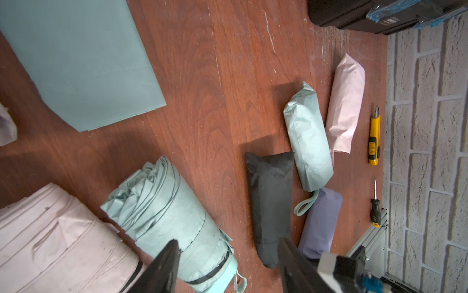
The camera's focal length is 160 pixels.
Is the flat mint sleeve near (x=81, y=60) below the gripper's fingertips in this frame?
no
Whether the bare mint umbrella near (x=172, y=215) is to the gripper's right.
no
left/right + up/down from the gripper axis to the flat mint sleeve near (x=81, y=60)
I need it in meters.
0.121 m left, then 0.089 m up
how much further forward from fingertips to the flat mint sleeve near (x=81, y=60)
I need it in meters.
0.087 m
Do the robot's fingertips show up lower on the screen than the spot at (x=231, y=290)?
no
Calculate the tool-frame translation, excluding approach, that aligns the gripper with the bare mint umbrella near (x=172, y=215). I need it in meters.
0.051 m left, then 0.025 m down
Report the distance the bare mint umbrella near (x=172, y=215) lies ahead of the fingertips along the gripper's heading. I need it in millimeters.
44 mm
